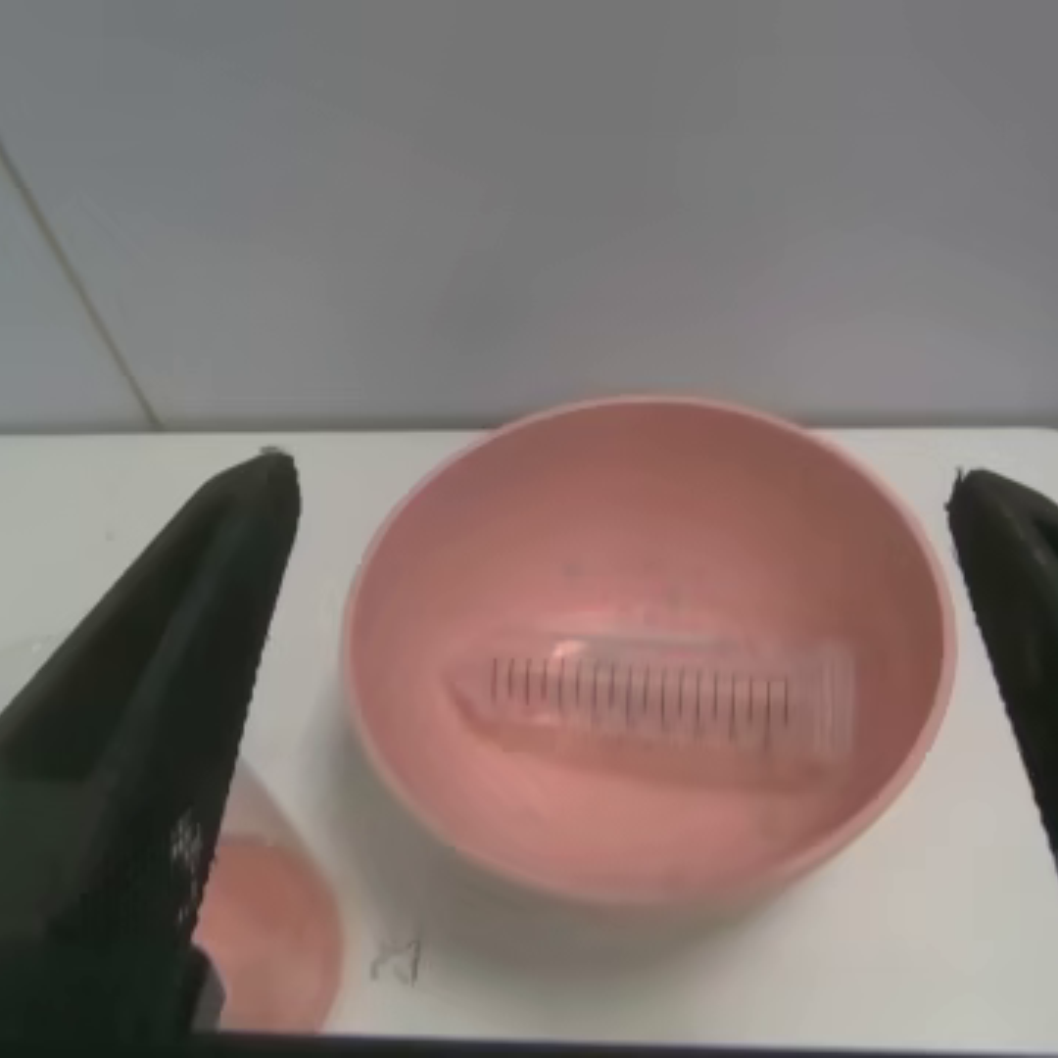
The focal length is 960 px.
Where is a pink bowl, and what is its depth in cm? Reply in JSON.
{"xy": [645, 471], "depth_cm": 29.8}
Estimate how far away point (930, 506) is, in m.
0.347
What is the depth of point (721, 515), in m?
0.295
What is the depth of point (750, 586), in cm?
29.6
